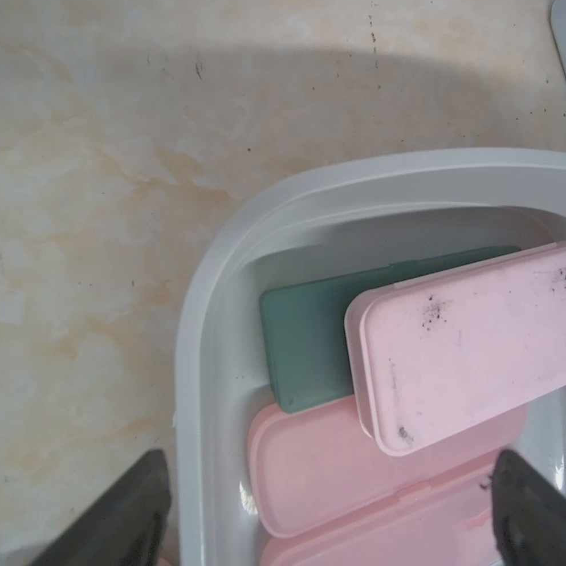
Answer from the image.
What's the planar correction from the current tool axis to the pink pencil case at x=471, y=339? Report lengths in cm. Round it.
right: 9cm, down: 6cm
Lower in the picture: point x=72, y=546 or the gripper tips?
point x=72, y=546
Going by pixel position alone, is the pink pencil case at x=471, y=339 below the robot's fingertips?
no
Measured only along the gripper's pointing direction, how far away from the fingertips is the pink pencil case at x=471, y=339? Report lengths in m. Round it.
~0.12m
